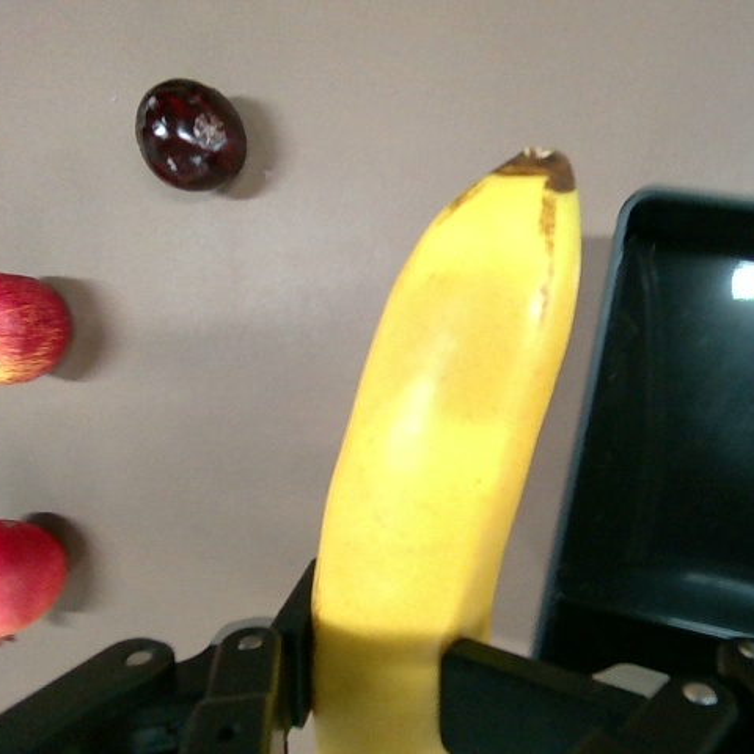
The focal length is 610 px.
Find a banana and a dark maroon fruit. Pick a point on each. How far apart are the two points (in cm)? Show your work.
Banana: at (465, 357), depth ≈ 11.2 cm
Dark maroon fruit: at (189, 129), depth ≈ 33.2 cm
Difference in the image plane ≈ 19.4 cm
Depth difference = 33.2 − 11.2 = 22.0 cm
Distance = √(difference in the image plane² + depth difference²) = √(19.4² + 22.0²) = 29.3 cm
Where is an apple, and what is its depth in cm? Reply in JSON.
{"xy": [0, 325], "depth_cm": 36.4}
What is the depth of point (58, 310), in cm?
39.8
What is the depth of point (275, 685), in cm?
9.9
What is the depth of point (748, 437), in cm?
34.2
